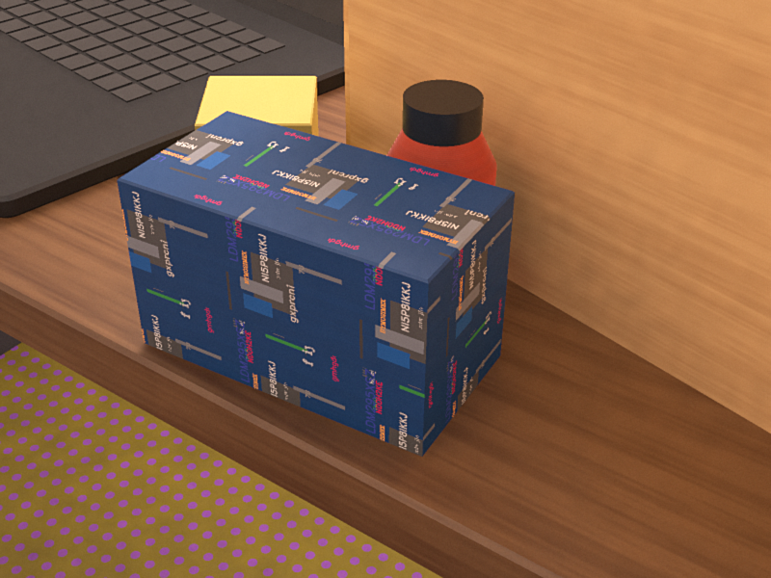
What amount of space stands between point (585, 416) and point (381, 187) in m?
0.112

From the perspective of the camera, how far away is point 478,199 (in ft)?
1.178

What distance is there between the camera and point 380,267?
32.7cm

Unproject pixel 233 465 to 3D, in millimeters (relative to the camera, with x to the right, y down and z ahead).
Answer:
(-220, 257, 1518)

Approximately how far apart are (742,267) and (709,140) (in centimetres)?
4.5

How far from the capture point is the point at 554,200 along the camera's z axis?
41.1cm

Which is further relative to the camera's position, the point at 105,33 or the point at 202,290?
the point at 105,33

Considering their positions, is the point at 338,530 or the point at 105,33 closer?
the point at 105,33

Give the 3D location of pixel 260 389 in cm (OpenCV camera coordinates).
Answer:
(-4.7, 3.8, 39.0)

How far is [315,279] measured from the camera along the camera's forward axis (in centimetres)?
34.4

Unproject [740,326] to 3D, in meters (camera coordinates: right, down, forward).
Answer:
(0.124, 0.013, 0.366)

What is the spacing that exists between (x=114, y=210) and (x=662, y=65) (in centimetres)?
26.8

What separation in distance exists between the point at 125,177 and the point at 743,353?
22.7 cm

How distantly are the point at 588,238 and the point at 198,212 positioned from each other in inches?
5.94

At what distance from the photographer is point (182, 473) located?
1505 millimetres

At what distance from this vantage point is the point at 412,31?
1.432ft

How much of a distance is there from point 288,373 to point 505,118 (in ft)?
0.438

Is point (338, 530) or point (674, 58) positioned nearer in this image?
point (674, 58)

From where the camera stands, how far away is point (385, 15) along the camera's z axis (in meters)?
0.446

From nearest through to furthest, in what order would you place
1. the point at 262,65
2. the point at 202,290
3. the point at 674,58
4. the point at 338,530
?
the point at 674,58 < the point at 202,290 < the point at 262,65 < the point at 338,530

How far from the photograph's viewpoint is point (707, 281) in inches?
14.53

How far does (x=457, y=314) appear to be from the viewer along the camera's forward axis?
351 millimetres

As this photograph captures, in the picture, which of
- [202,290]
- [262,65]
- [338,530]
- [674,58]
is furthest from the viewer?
[338,530]
